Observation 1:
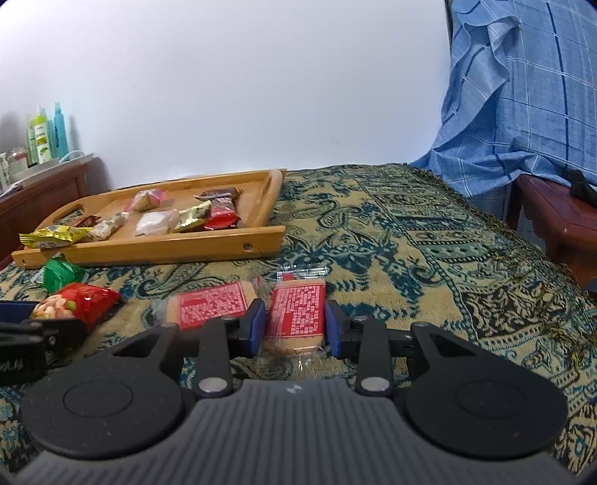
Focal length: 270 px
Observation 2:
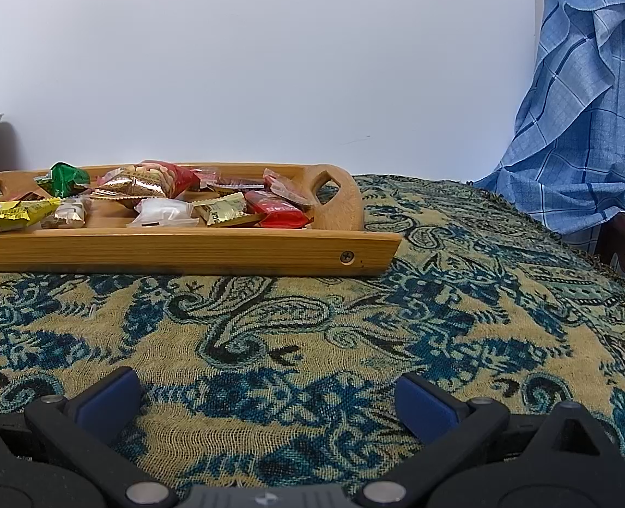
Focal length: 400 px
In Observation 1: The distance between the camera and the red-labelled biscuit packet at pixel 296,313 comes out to 146 mm.
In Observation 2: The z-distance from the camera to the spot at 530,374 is 167 mm.
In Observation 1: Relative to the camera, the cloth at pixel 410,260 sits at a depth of 224 mm.
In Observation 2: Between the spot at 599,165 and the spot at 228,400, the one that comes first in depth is the spot at 228,400.
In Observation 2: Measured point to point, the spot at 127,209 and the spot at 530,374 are 313 mm apart.
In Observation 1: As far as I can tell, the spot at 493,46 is 375 mm from the camera.
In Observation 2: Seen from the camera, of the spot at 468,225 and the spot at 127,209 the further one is the spot at 468,225.
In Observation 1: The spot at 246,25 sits 533 mm from the camera.
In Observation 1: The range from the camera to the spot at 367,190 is 411 mm.
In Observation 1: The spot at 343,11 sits 512 mm from the camera.
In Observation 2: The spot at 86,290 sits 201 mm from the camera.
